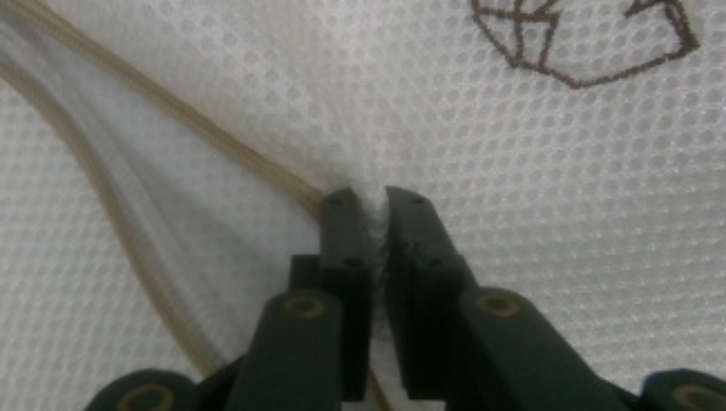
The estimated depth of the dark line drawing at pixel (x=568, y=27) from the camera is 0.112 m.
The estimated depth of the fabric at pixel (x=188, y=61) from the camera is 0.085 m.
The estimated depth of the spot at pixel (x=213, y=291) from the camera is 0.093 m.
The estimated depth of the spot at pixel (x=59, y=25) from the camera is 0.086 m.
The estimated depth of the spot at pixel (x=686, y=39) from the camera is 0.112 m.
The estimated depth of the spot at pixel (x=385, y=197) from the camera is 0.092 m.
